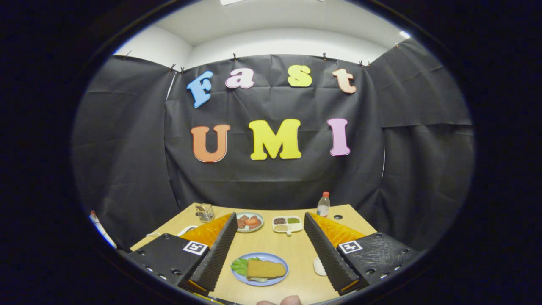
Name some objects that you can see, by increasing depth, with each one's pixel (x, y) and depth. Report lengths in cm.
- plastic bottle: [323, 205]; 59.5 cm
- white divided tray: [286, 228]; 60.6 cm
- clear glass container: [205, 212]; 61.4 cm
- orange letter: [343, 77]; 83.8 cm
- blue letter: [197, 87]; 85.9 cm
- yellow letter: [299, 76]; 86.8 cm
- orange letter: [199, 133]; 90.1 cm
- yellow letter: [286, 137]; 92.6 cm

